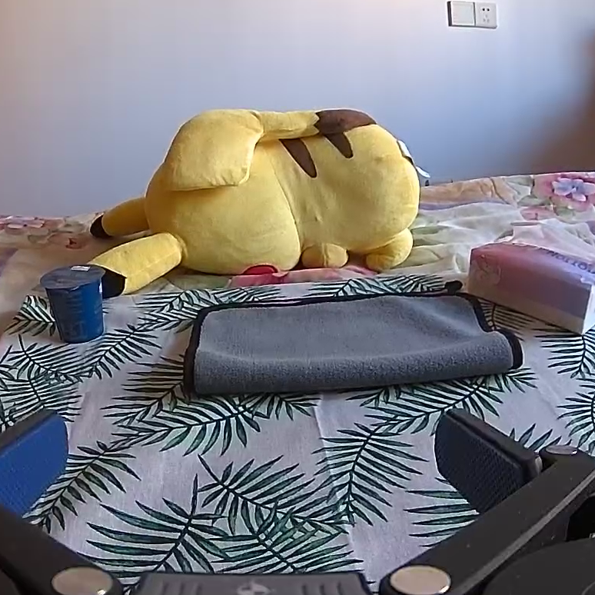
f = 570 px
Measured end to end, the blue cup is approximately 78mm.
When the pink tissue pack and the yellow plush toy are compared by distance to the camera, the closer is the pink tissue pack.
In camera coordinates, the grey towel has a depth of 514mm.
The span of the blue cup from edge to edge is 55mm.
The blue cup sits 539mm from the camera.
